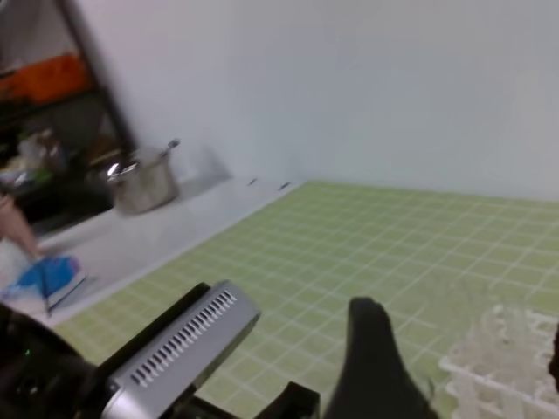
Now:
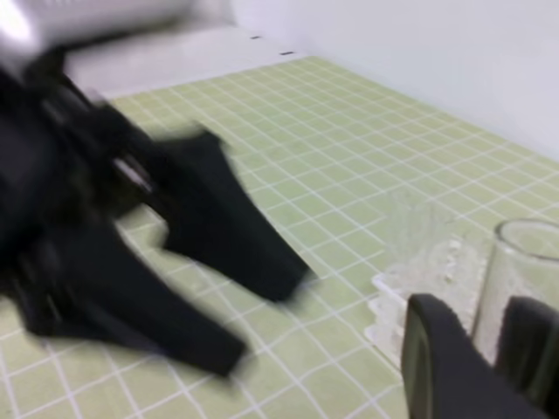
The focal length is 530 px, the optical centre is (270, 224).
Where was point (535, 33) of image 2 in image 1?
[495, 103]
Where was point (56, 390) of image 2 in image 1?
out of view
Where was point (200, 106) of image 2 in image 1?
[225, 256]
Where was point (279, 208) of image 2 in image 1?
[328, 325]
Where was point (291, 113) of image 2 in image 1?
[307, 236]
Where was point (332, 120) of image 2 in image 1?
[346, 231]
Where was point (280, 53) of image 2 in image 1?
[279, 188]
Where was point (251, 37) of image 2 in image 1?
[248, 184]
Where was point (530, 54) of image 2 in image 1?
[498, 121]
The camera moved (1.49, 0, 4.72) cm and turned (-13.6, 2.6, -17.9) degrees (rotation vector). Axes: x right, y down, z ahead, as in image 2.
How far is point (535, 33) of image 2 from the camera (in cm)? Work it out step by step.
In image 1: (495, 103)
Lens distortion: small
With the camera's turn undone = (495, 103) rotated by (13.6, -2.6, 17.9) degrees = (529, 45)
Shift in y = 45 − 33 = 12 px
Pixels from centre = 45 − 224 = -179 px
Depth = (focal length × move down − pixels from centre × move ahead) ÷ shift = (530 × 0 − (-179) × 4.72) ÷ 12 = (0 − (-844.88)) ÷ 12 = 844.88 ÷ 12 = 70.4 cm
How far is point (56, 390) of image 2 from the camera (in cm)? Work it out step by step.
In image 1: out of view, so can't triangulate
Estimated depth ≈ 41.0 cm
